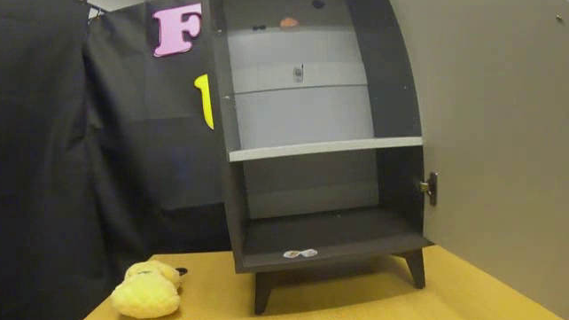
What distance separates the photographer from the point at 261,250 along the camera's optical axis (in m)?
0.464

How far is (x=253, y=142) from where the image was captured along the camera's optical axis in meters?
0.714

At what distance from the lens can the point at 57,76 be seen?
823mm

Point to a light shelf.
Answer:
(323, 149)

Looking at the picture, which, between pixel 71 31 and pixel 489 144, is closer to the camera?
pixel 489 144

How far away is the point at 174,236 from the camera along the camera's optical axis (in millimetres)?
888

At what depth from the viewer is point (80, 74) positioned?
3.034 feet

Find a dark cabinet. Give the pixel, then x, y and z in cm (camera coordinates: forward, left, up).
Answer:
(315, 108), at (72.2, -7.7, 15.0)

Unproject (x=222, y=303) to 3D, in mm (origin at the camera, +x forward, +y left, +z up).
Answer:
(437, 107, -283)

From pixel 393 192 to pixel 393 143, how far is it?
177 mm

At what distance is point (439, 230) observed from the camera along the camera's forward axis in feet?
1.352

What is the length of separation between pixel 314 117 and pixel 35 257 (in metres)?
0.910

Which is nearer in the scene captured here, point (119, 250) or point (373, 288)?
point (373, 288)

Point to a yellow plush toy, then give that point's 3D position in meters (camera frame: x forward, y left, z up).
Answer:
(145, 291), at (0.375, 0.220, -0.230)

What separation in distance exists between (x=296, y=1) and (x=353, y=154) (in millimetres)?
536

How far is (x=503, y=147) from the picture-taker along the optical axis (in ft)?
0.904

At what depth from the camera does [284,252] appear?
17.60 inches

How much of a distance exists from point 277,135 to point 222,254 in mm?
365

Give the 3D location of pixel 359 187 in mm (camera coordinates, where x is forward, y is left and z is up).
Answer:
(676, -179, -71)

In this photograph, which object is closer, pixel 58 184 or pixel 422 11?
pixel 422 11
